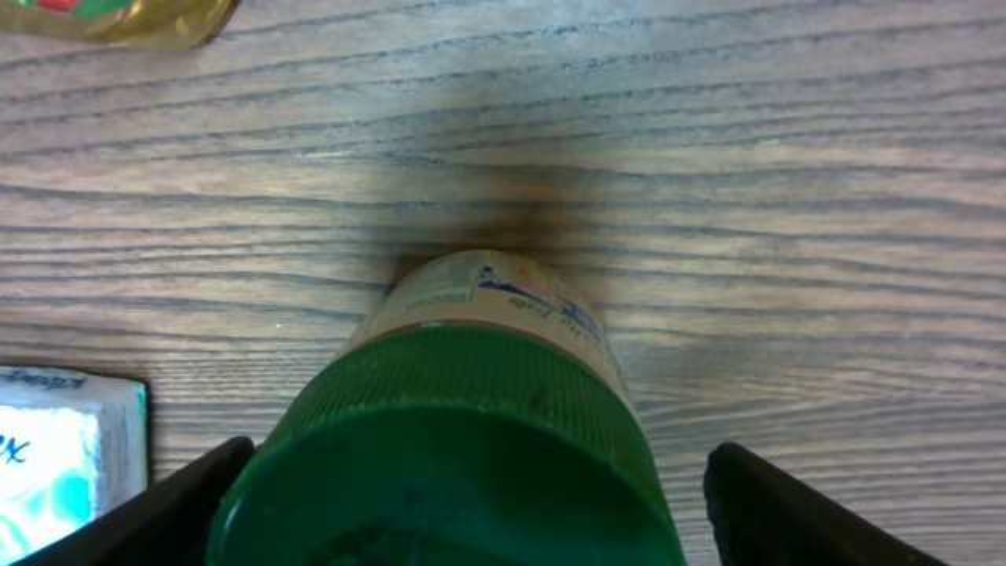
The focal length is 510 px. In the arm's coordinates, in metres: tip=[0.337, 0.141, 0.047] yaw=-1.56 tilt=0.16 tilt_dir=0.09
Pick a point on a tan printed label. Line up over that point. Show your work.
Tan printed label: at (491, 288)
Going straight down, the gripper lands at: (501, 351)
Offset right in the image ≈ -0.002 m
Offset up in the image ≈ 0.030 m
Image right, in the arm's axes = (cos(yaw), sin(yaw)) = (cos(-1.56), sin(-1.56)) = (0.011, -1.000)
Image up, in the arm's axes = (-sin(yaw), cos(yaw)) = (1.000, 0.011)
Move = offset right × image right + offset up × image up = -0.002 × (0.011, -1.000) + 0.030 × (1.000, 0.011) = (0.030, 0.002) m
Target = tip + move = (0.337, 0.141) + (0.030, 0.002) = (0.367, 0.143) m
Distance to move = √(0.030² + 0.002²) = 0.030 m
Lined up before moving (within 0.02 m)? 0.030 ≥ 0.02, so no
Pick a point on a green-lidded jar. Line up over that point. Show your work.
Green-lidded jar: at (456, 455)
Going straight down, the gripper lands at: (501, 351)
Offset right in the image ≈ -0.004 m
Offset up in the image ≈ 0.021 m, ignoring height (the point only appears below the landing spot because of the viewpoint)
Image right, in the arm's axes = (cos(yaw), sin(yaw)) = (cos(-1.56), sin(-1.56)) = (0.011, -1.000)
Image up, in the arm's axes = (-sin(yaw), cos(yaw)) = (1.000, 0.011)
Move = offset right × image right + offset up × image up = -0.004 × (0.011, -1.000) + 0.021 × (1.000, 0.011) = (0.021, 0.004) m
Target = tip + move = (0.337, 0.141) + (0.021, 0.004) = (0.358, 0.145) m
Distance to move = √(0.021² + 0.004²) = 0.021 m
Lined up before moving (within 0.02 m)? 0.021 ≥ 0.02, so no
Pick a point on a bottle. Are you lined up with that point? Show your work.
Bottle: at (154, 24)
Going straight down, the gripper lands at: (501, 351)
Offset right in the image ≈ -0.076 m
Offset up in the image ≈ 0.084 m
Image right, in the arm's axes = (cos(yaw), sin(yaw)) = (cos(-1.56), sin(-1.56)) = (0.011, -1.000)
Image up, in the arm's axes = (-sin(yaw), cos(yaw)) = (1.000, 0.011)
Move = offset right × image right + offset up × image up = -0.076 × (0.011, -1.000) + 0.084 × (1.000, 0.011) = (0.083, 0.077) m
Target = tip + move = (0.337, 0.141) + (0.083, 0.077) = (0.420, 0.218) m
Distance to move = √(0.083² + 0.077²) = 0.113 m
Lined up (within 0.02 m)? 0.113 ≥ 0.02, so no
